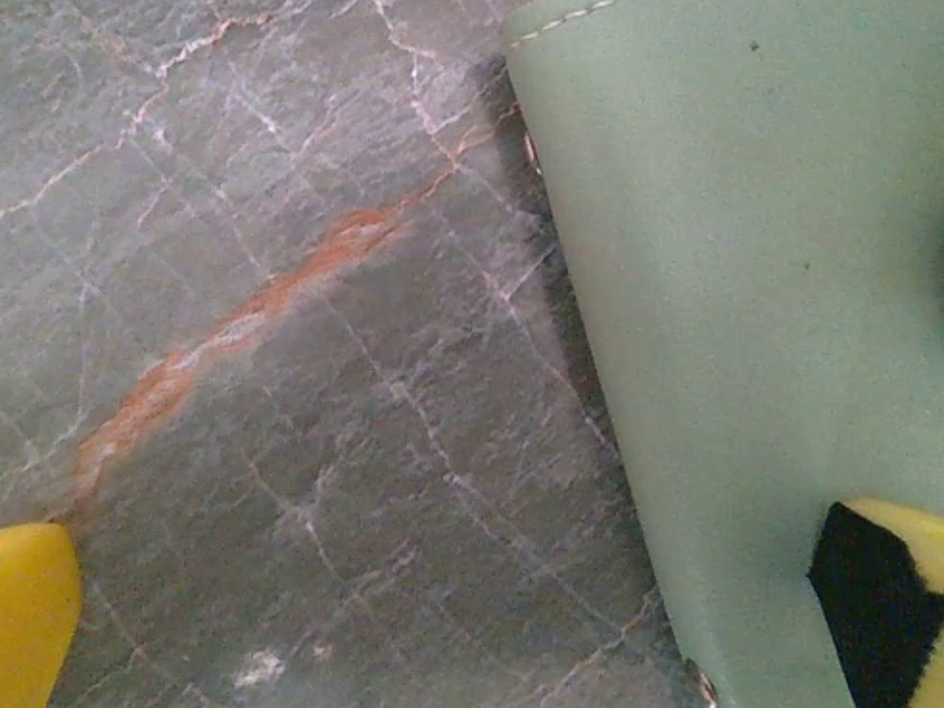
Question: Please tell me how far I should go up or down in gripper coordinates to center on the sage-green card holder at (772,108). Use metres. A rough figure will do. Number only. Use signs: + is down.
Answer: -0.05

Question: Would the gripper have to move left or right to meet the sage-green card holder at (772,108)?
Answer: right

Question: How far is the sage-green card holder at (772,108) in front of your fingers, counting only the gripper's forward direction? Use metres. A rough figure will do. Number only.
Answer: 0.02

